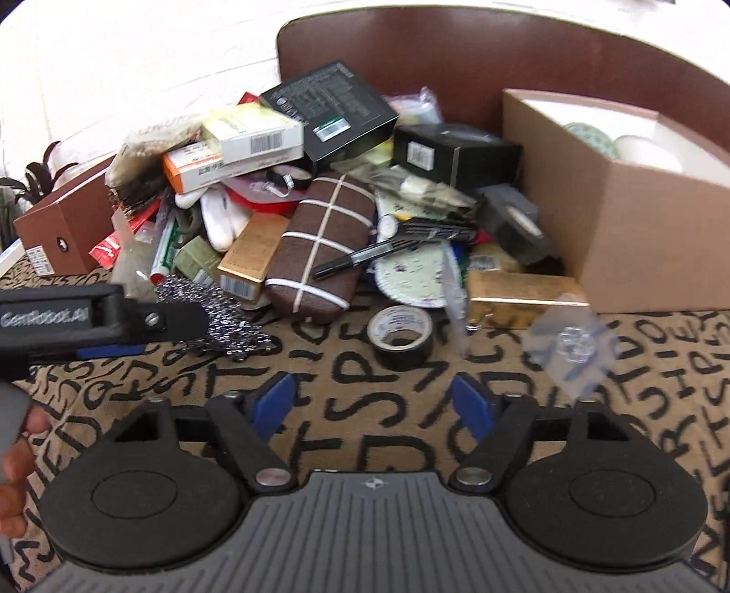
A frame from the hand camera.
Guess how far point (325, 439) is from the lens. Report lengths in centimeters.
It's roughly 16.6 cm from the lens.
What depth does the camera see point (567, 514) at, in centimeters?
It's 4.0 cm away.
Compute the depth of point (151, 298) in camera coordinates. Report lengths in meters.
Roughly 0.253 m from the viewpoint.
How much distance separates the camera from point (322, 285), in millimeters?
219 mm.
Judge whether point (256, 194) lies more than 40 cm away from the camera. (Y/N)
N
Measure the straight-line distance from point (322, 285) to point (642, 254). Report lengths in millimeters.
Around 223 mm, point to point.
